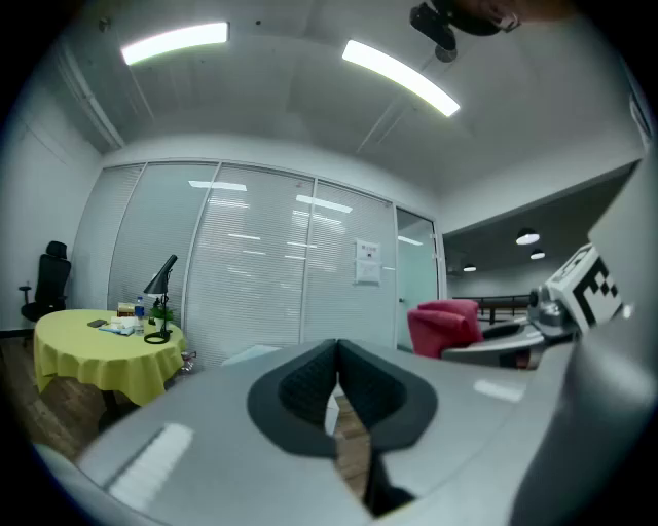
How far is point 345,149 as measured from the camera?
6.962ft

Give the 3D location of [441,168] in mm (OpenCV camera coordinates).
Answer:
(2406, -2043, 2660)

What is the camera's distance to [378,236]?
2.039 m

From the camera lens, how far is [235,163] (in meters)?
1.515

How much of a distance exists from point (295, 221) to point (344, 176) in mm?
1015

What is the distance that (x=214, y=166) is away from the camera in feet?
4.719

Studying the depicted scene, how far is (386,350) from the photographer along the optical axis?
0.083 m

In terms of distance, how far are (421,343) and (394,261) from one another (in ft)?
6.793

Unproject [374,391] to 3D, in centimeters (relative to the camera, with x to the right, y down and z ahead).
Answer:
(2.3, 6.7, 6.5)

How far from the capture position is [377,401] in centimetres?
6.2

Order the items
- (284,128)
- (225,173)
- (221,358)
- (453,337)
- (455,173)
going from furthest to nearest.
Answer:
(455,173) > (284,128) > (225,173) > (221,358) > (453,337)

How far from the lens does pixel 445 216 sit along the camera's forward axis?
257.4 cm

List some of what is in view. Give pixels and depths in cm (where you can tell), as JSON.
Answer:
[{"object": "umbrella", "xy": [252, 357]}, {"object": "red cloth", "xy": [444, 324], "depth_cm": 12.9}]

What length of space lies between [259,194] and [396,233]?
6.184 feet

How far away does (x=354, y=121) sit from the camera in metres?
2.138

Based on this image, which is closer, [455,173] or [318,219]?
[318,219]

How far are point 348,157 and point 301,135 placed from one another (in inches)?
30.76

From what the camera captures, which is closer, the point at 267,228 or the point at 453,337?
the point at 453,337
